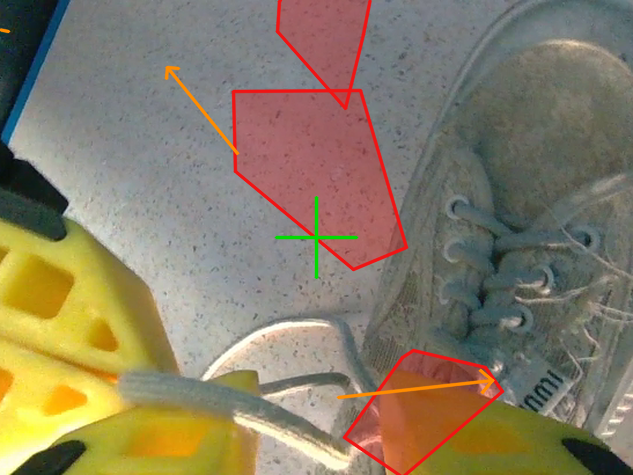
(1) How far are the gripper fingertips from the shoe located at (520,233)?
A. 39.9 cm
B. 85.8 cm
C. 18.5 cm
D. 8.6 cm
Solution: D
